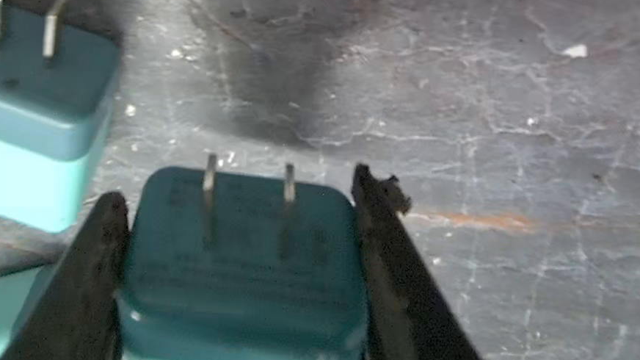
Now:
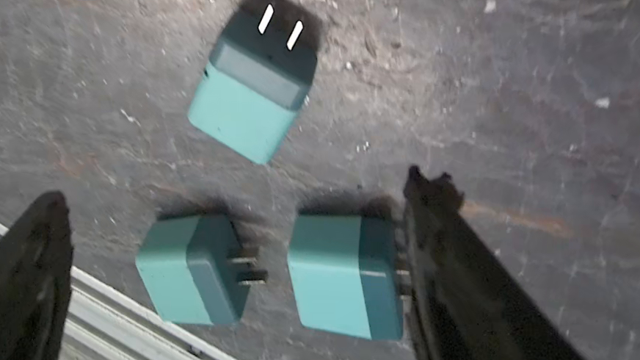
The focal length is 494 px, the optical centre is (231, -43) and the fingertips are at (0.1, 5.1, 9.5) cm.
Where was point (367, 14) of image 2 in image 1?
out of view
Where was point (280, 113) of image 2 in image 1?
[56, 165]
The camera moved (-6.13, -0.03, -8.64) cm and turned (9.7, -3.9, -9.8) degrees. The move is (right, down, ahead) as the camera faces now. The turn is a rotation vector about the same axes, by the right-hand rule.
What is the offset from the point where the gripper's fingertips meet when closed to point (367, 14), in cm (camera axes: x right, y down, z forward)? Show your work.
Same point in image 1: out of view, so can't triangulate
Depth by eye ~ 20.2 cm
Right of the camera = (x - centre x) * depth / focal length = (367 - 231) * 20.2 / 494 = 5.6 cm
Down from the camera = (y - centre y) * depth / focal length = (14 - (-43)) * 20.2 / 494 = 2.3 cm
Offset = (right, down, depth) - fingertips = (5.6, 2.3, 20.2) - (0.1, 5.1, 9.5) = (5.5, -2.8, 10.7) cm
Between the fingers? no
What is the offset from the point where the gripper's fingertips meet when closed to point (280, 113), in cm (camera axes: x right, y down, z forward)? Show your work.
Same point in image 1: (56, 165)
Lens distortion: small
With the camera's turn undone = (56, 165) rotated by (-9.7, 3.9, 9.8) degrees = (38, 231)
Parallax in x = 38 - 280 = -242 px
Pixels from centre = 38 - 231 = -193 px
Depth = (focal length * move right - pixels from centre * move ahead) / parallax = (494 * (-6.13) - (-193) * (-8.64)) / (-242) = (-3028.22 - 1667.52) / (-242) = -4695.74 / (-242) = 19.4 cm
Right of the camera ~ 1.9 cm
Down from the camera ~ 5.7 cm
Offset = (right, down, depth) - fingertips = (1.9, 5.7, 19.4) - (0.1, 5.1, 9.5) = (1.8, 0.6, 9.9) cm
Between the fingers? no
